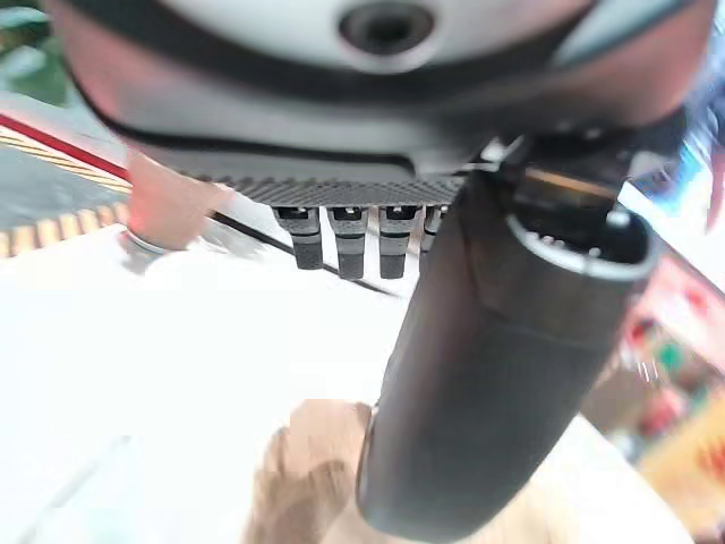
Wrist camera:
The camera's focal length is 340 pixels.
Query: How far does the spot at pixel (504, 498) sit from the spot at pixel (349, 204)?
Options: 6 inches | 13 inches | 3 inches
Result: 3 inches
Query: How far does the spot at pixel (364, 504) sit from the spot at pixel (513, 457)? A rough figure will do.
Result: 2 inches.
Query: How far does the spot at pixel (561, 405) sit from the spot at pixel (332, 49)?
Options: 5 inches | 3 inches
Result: 3 inches
